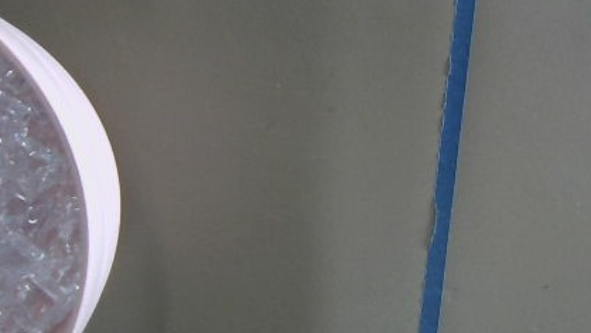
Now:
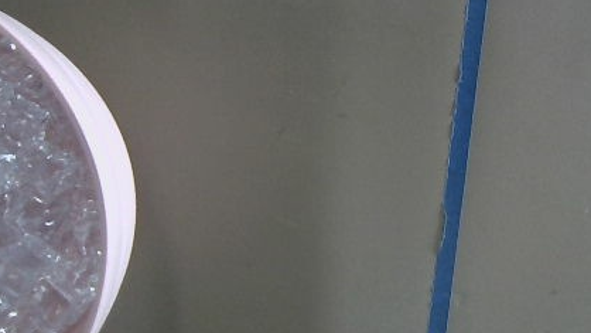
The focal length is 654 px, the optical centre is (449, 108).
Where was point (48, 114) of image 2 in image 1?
[30, 109]
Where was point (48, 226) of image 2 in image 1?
[32, 223]
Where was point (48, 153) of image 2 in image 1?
[31, 150]
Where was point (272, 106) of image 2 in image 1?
[259, 101]
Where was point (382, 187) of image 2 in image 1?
[372, 182]
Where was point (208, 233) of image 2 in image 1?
[196, 229]
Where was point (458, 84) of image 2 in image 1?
[448, 77]
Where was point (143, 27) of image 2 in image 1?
[127, 21]
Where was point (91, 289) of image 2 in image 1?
[76, 287]
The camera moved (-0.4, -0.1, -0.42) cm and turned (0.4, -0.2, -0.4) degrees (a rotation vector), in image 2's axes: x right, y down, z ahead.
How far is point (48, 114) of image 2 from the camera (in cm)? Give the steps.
Same point in image 1: (30, 109)
Lens distortion: small
With the camera's turn undone = (30, 109) rotated by (-0.4, 0.2, 0.4) degrees = (33, 111)
Parallax in x = 33 − 48 = -15 px
Pixels from centre = 33 − 449 = -416 px
Depth = (focal length × move right − pixels from centre × move ahead) / parallax = (654 × (-0.4) − (-416) × (-0.42)) / (-15) = (-261.6 − 174.72) / (-15) = -436.32 / (-15) = 29.1 cm
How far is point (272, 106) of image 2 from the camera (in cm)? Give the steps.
Same point in image 1: (259, 101)
Lens distortion: small
With the camera's turn undone = (259, 101) rotated by (-0.4, 0.2, 0.4) degrees = (262, 104)
Parallax in x = 262 − 272 = -10 px
Pixels from centre = 262 − 449 = -187 px
Depth = (focal length × move right − pixels from centre × move ahead) / parallax = (654 × (-0.4) − (-187) × (-0.42)) / (-10) = (-261.6 − 78.54) / (-10) = -340.14 / (-10) = 34.0 cm
